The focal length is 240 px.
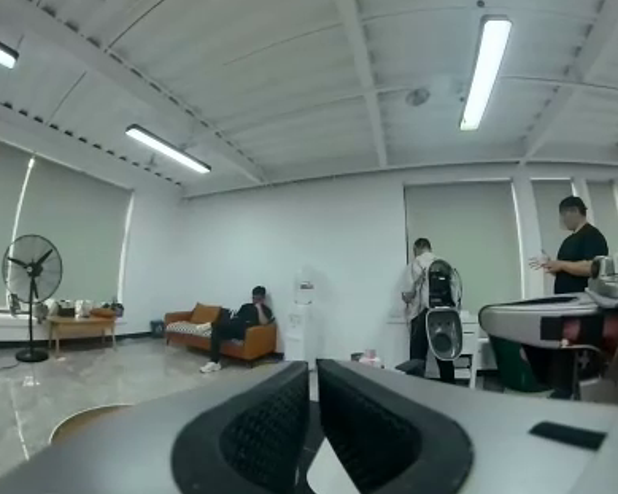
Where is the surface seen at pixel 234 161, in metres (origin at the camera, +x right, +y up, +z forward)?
(-0.972, 1.116, 2.927)

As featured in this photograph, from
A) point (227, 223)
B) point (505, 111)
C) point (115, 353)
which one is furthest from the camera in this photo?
point (227, 223)

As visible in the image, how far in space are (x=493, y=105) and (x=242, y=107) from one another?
99.39 inches

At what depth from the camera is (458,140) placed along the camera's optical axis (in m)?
2.500

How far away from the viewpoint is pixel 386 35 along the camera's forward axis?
4.282 feet

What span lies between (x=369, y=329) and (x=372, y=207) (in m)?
1.594

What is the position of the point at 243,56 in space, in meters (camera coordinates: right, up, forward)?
(-0.506, 1.487, 1.522)

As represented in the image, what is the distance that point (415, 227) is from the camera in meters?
2.976

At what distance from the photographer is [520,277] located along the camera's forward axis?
245.1 cm

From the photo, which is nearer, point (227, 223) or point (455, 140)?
point (455, 140)

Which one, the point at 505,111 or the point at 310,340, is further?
the point at 310,340

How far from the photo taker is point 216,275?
3.787 metres

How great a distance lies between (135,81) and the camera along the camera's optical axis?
5.084ft

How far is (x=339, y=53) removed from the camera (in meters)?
1.501

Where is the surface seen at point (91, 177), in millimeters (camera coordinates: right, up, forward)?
(-3262, 1020, 2759)

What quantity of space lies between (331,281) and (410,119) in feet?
7.158

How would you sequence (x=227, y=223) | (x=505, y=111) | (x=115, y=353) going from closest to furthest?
(x=505, y=111), (x=115, y=353), (x=227, y=223)

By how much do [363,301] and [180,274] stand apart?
3.221 m

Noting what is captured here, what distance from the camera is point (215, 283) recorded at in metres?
3.777

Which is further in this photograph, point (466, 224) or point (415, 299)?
point (466, 224)

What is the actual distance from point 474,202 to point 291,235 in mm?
2551

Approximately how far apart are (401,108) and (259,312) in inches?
115.68

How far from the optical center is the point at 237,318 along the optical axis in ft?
9.936
